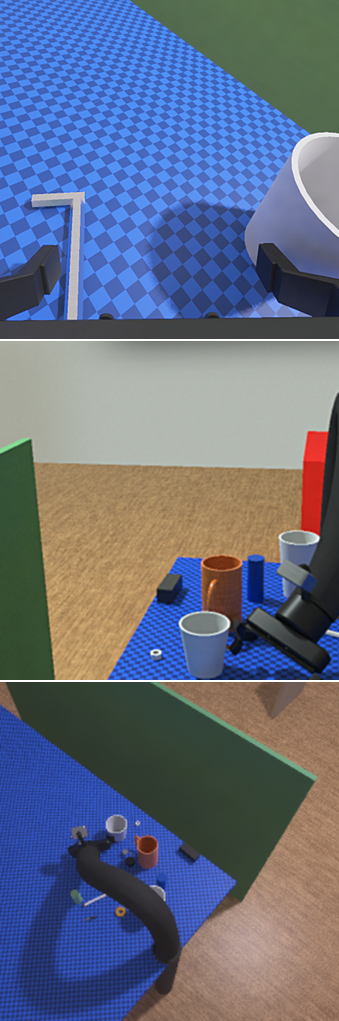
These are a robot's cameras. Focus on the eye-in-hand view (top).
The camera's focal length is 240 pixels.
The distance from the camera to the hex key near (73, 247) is 14.1 centimeters.
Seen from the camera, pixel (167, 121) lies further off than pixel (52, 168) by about 5.5 centimeters.
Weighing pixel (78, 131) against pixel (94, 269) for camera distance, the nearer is pixel (94, 269).
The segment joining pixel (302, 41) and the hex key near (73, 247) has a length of 59.4 centimeters.
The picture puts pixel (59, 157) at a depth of 18.6 centimeters.
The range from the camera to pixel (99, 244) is 15.3 centimeters.
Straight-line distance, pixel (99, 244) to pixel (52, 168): 7.0 centimeters.
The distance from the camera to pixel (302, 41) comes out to 51.9 centimeters.
